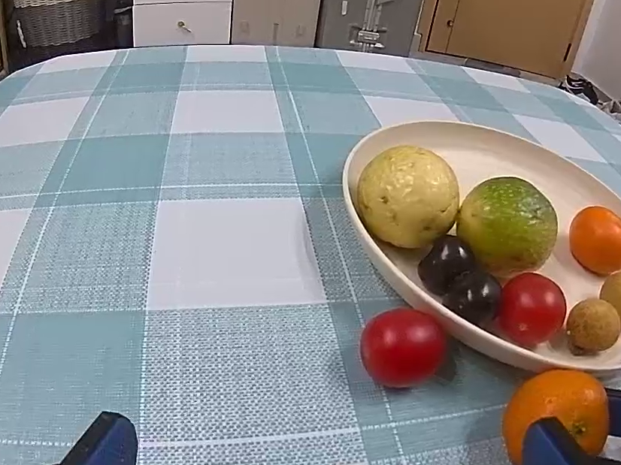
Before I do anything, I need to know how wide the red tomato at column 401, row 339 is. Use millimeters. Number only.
31
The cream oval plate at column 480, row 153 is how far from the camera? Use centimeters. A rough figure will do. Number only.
29
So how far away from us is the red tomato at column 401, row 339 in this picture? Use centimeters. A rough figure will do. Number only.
16
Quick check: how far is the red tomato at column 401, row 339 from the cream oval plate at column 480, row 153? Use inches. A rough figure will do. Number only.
8
